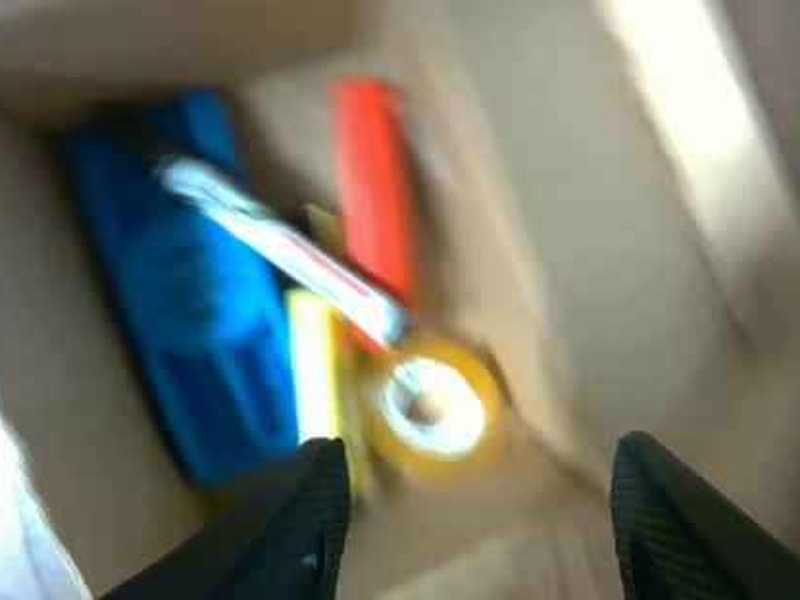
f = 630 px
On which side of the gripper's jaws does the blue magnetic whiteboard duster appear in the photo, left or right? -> left
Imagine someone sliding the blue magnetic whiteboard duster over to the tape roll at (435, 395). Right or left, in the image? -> right
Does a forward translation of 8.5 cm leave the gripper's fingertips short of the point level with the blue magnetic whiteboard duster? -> yes
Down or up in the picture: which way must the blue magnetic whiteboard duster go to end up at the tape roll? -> down
